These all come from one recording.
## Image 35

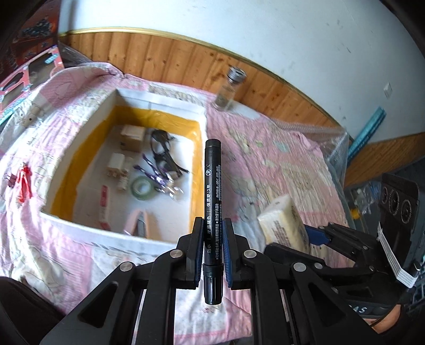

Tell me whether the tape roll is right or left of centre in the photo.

Left

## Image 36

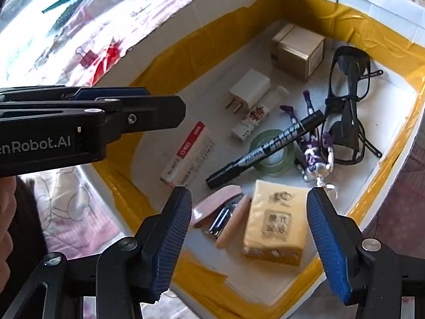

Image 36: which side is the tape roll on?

Right

